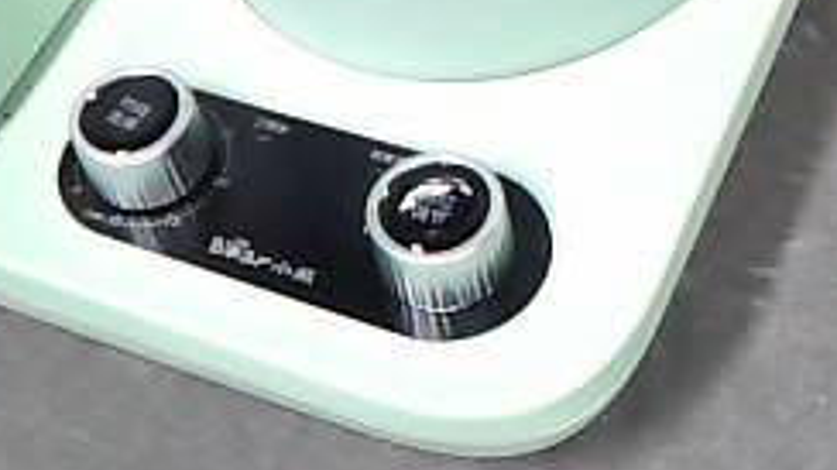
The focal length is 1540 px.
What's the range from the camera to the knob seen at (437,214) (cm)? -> 36.0 centimetres
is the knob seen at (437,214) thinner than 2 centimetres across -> No
